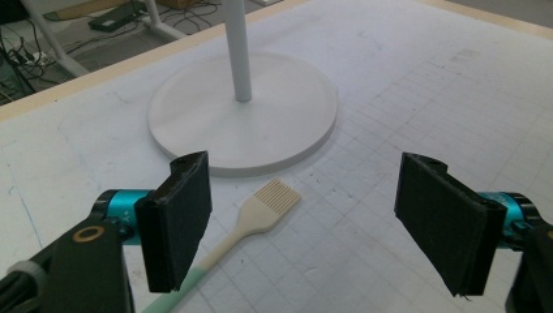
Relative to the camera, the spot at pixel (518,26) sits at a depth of 0.458 metres.
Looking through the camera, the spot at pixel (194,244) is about 0.087 metres away.
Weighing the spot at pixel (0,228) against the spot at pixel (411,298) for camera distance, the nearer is the spot at pixel (411,298).
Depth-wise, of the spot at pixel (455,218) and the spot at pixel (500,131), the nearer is the spot at pixel (455,218).
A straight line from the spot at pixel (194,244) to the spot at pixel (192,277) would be 0.126 metres long.
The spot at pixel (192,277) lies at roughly 0.194 metres from the camera.
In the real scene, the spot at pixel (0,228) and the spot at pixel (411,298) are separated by 0.312 metres, point to point.
